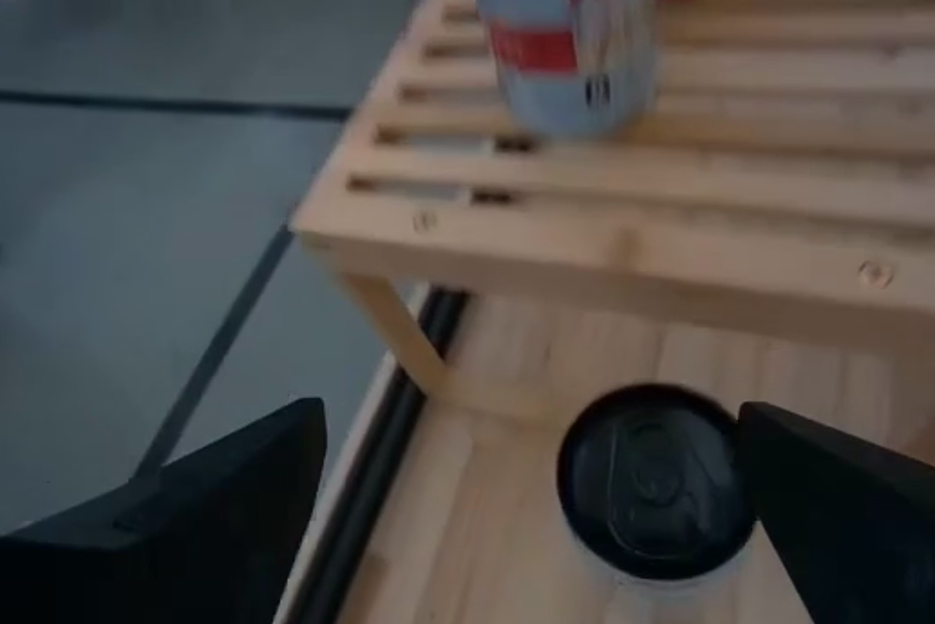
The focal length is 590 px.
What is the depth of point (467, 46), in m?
0.258
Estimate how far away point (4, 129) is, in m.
2.506
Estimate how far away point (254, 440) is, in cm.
8.4
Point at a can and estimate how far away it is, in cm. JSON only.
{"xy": [572, 46], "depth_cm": 17.4}
